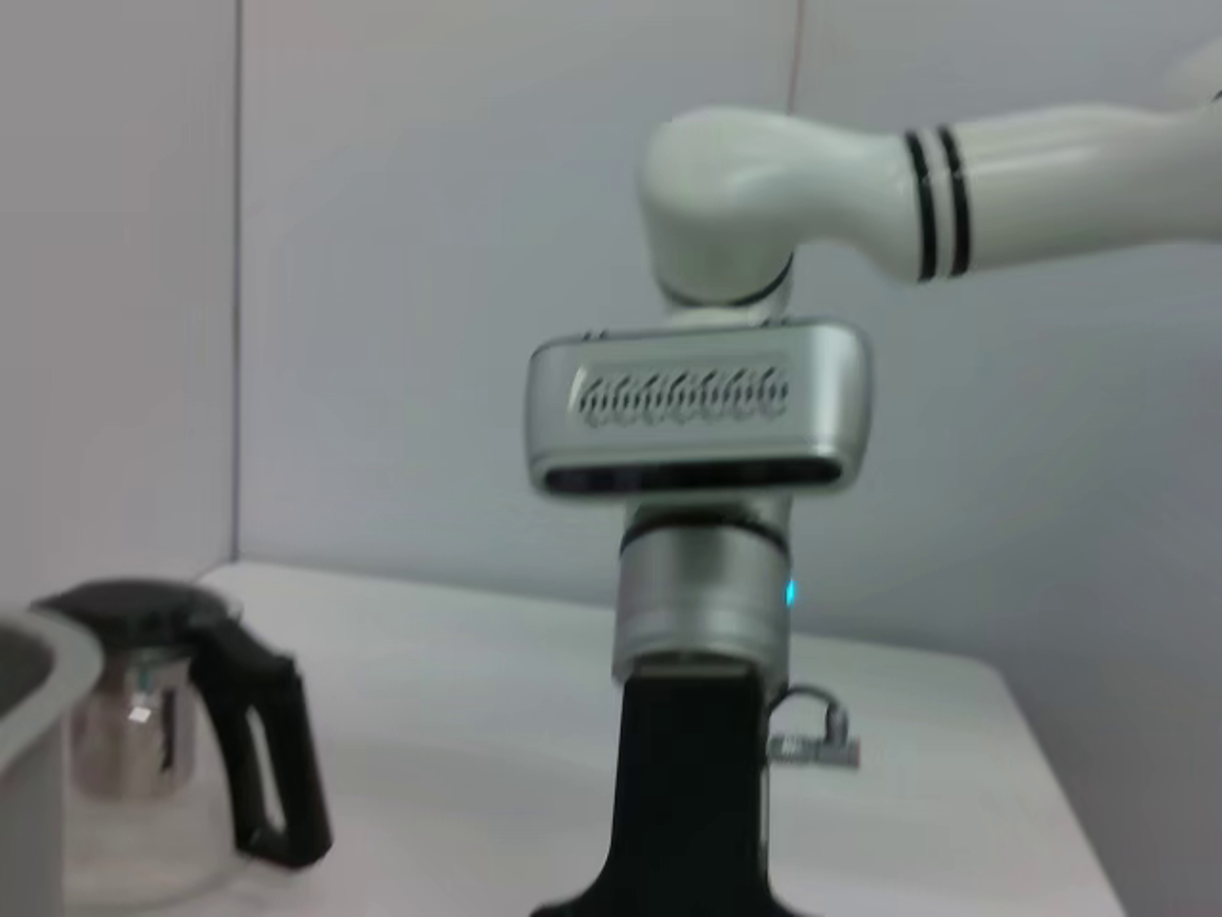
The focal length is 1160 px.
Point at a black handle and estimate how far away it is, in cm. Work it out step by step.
Pixel: (239, 677)
Edges: (230, 620), (296, 867)
Size in pixels = √((296 - 230)² + (867 - 620)²) = 256 px
Real size ≈ 10.5 cm
Distance = focal length × real size / size in pixels = 1160 × 10.5 / 256 = 47.6 cm
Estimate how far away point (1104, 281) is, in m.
0.788
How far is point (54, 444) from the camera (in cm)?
65.8
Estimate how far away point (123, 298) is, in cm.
71.0
